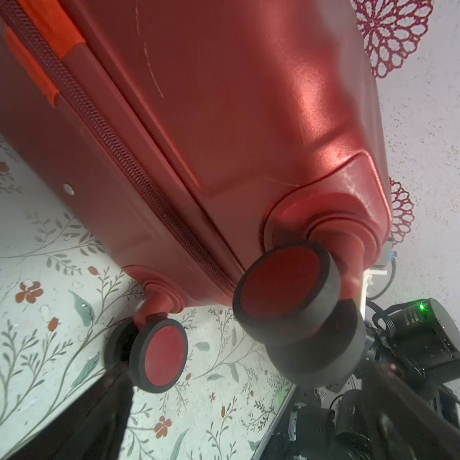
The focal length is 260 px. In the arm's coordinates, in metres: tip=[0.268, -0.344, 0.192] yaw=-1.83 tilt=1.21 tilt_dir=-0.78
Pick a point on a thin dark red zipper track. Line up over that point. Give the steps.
Thin dark red zipper track: pixel (19, 21)
Going straight down, the gripper lands at: (60, 374)
Error right in the picture ≈ -0.102 m
Error up in the picture ≈ 0.143 m
Picture right, in the arm's axes = (cos(yaw), sin(yaw)) = (cos(-1.83), sin(-1.83)) = (-0.256, -0.967)
Picture up, in the arm's axes = (-sin(yaw), cos(yaw)) = (0.967, -0.256)
Move = error right · picture right + error up · picture up = -0.102 · (-0.256, -0.967) + 0.143 · (0.967, -0.256) = (0.164, 0.062) m
Target = tip + move = (0.268, -0.344) + (0.164, 0.062) = (0.432, -0.282) m
Distance to move = √(0.164² + 0.062²) = 0.175 m
Already lined up (within 0.02 m)? 0.175 ≥ 0.02, so no
